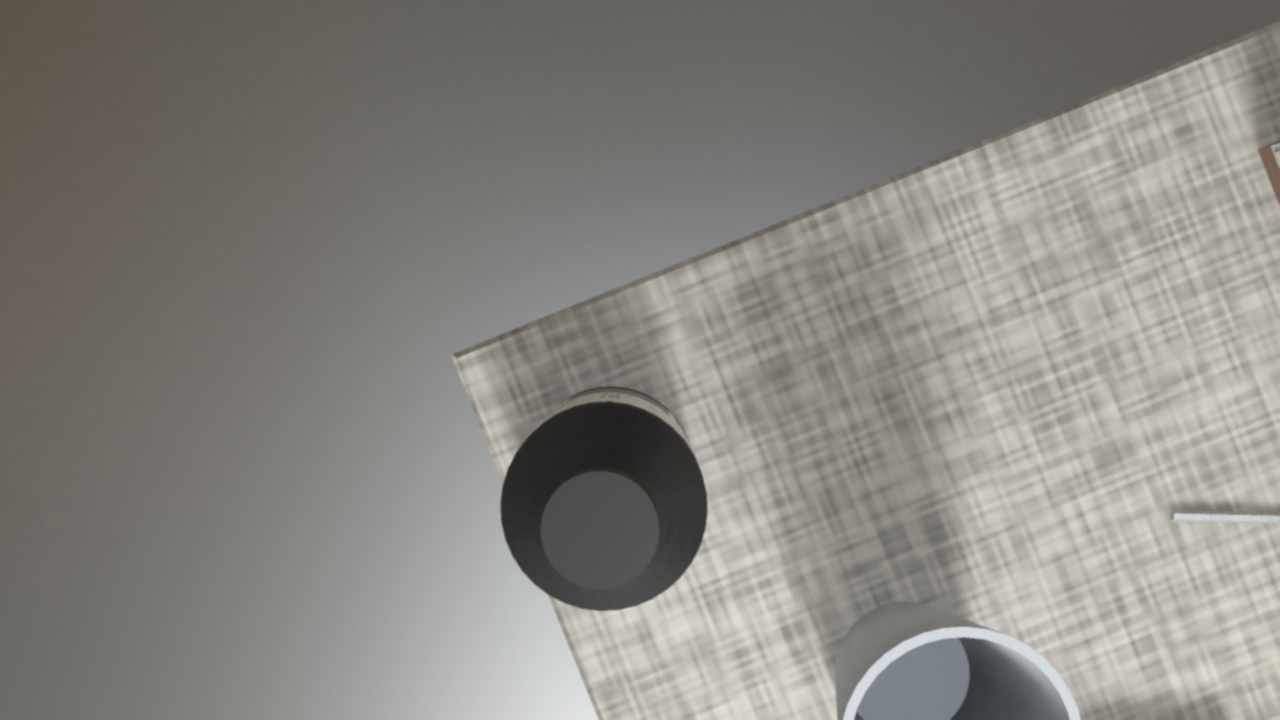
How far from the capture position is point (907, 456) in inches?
24.85

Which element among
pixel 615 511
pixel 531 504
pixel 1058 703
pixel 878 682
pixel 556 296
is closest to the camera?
pixel 615 511

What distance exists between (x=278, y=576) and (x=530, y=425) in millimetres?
758

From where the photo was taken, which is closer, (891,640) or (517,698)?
(891,640)

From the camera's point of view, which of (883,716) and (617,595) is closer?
(617,595)

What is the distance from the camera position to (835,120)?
4.367 ft

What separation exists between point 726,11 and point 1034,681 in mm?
860

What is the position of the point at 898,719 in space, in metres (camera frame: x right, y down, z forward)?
(0.090, 0.125, 0.630)

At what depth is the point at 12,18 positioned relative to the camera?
1.329 metres

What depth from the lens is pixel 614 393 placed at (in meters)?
0.576

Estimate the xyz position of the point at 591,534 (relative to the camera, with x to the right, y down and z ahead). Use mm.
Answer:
(-12, 44, 459)

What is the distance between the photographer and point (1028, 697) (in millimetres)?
561

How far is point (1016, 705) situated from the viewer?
0.576 meters

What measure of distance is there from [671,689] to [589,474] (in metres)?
0.197

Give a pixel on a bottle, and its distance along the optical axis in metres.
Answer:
(605, 501), 0.458 metres

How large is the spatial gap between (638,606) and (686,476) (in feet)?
0.465

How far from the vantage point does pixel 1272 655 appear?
0.633m

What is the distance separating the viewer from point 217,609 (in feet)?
4.399
